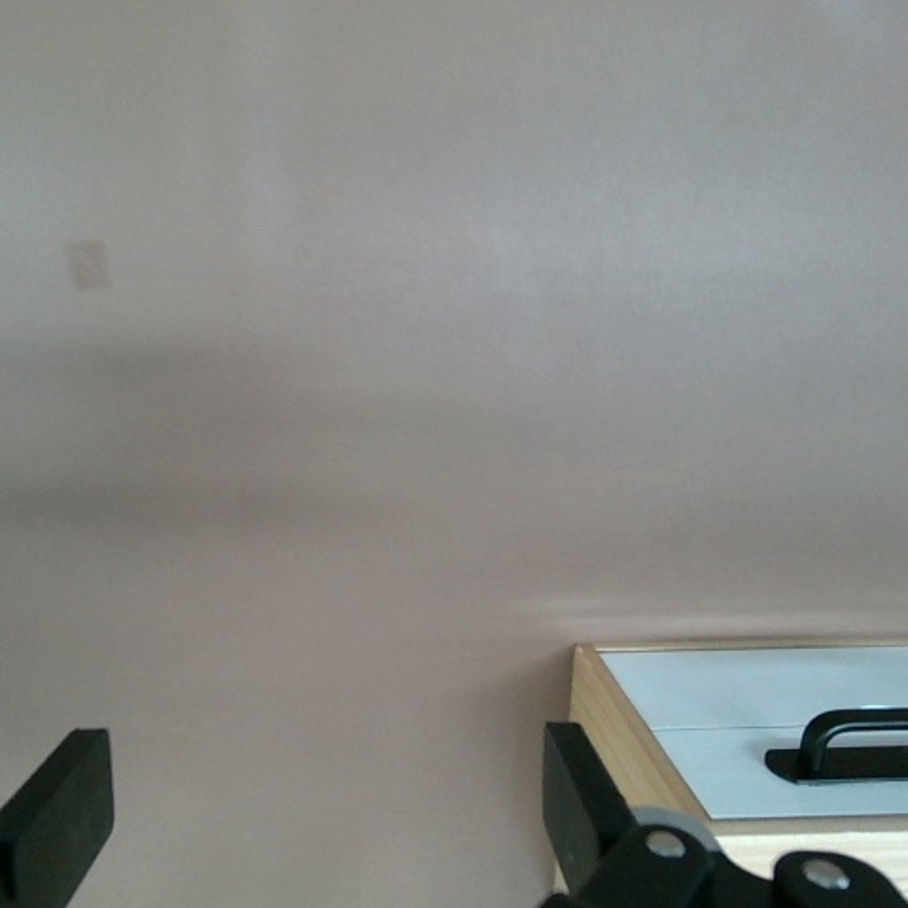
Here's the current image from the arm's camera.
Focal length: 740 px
Measured left/right from the fingertips, the handle at 901,719 sits 0.303 m to the right.
The handle at 901,719 lies ahead of the gripper tips, along the gripper axis, by 0.234 m.
